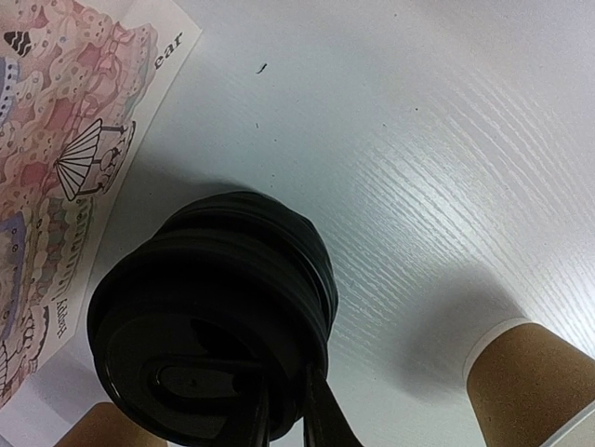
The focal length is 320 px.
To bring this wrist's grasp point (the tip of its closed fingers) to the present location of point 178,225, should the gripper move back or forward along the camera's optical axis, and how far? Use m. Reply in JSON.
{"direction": "forward", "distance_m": 0.025}

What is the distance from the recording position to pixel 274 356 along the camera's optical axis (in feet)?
0.27

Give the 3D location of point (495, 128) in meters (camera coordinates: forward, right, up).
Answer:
(0.133, 0.105, 0.046)

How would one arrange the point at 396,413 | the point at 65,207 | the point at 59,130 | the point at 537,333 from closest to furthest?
the point at 59,130 → the point at 65,207 → the point at 537,333 → the point at 396,413

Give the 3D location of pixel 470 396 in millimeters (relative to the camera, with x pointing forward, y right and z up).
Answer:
(146, 108, -105)

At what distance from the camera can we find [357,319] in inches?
6.31

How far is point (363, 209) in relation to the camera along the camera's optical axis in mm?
147

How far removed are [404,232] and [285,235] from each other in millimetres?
64

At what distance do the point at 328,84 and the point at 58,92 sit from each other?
0.359ft

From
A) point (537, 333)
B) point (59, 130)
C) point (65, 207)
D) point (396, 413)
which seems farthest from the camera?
point (396, 413)

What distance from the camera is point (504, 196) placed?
0.461 ft

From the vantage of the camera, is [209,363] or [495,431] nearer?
[209,363]

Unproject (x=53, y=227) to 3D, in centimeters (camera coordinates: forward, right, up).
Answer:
(10.3, -9.4, -0.4)

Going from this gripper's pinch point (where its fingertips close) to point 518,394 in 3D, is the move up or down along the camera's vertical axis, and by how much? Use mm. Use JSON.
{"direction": "down", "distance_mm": 31}

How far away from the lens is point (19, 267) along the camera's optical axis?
0.09 meters

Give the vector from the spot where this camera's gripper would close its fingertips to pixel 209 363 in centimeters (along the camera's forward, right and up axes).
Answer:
(-0.6, -2.3, 0.9)

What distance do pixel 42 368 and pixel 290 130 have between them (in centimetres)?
27.2

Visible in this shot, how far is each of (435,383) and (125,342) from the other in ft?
0.59

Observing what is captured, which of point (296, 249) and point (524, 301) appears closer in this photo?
point (296, 249)

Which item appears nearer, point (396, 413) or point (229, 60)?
point (229, 60)

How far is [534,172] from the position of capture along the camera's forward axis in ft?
0.45

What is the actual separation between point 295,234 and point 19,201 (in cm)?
10.4

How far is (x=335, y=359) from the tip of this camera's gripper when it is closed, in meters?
0.08

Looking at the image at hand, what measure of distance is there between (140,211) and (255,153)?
0.07m

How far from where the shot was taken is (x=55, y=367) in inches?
7.40

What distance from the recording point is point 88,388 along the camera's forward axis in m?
0.19

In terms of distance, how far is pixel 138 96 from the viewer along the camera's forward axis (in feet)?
0.38
